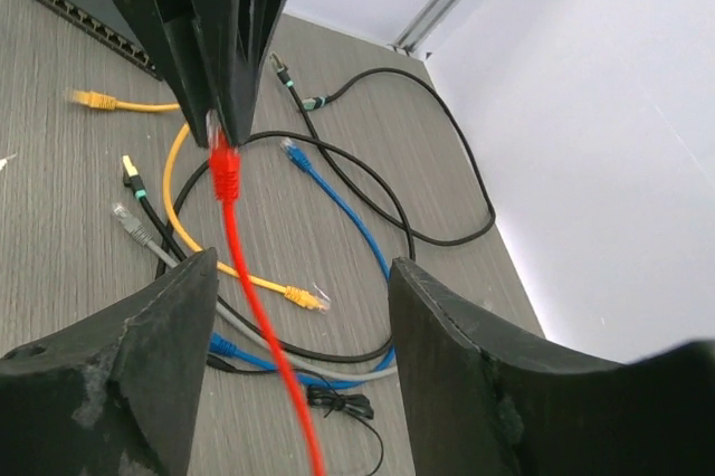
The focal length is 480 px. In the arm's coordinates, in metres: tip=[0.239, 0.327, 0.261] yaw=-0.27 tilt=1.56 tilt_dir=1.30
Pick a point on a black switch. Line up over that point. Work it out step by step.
Black switch: pixel (72, 7)
Going straight down, the gripper lands at: (107, 434)
Gap right in the picture ≈ -0.136 m
Gap up in the picture ≈ 0.365 m
Picture right, in the arm's axes = (cos(yaw), sin(yaw)) = (cos(-0.27), sin(-0.27)) = (0.964, -0.267)
Picture up, in the arm's axes = (-sin(yaw), cos(yaw)) = (0.267, 0.964)
Move = gap right × picture right + gap up × picture up = -0.136 × (0.964, -0.267) + 0.365 × (0.267, 0.964) = (-0.034, 0.388) m
Goal = tip + move = (0.239, 0.327) + (-0.034, 0.388) = (0.205, 0.715) m
Length of the move = √((-0.034)² + 0.388²) = 0.389 m
Lined up before moving (within 0.02 m)? 0.389 ≥ 0.02, so no
